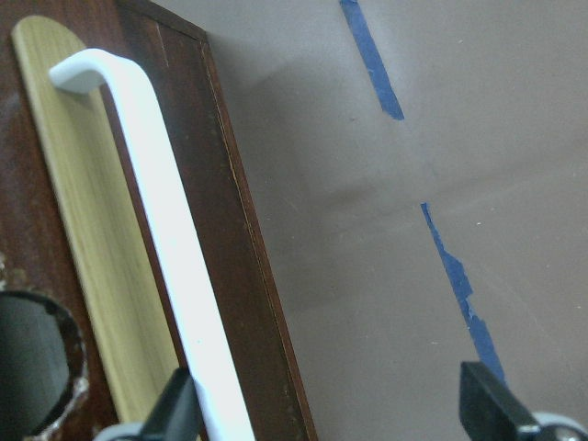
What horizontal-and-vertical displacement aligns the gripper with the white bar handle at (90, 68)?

Shift 8.5 centimetres to the left and 11.3 centimetres up.

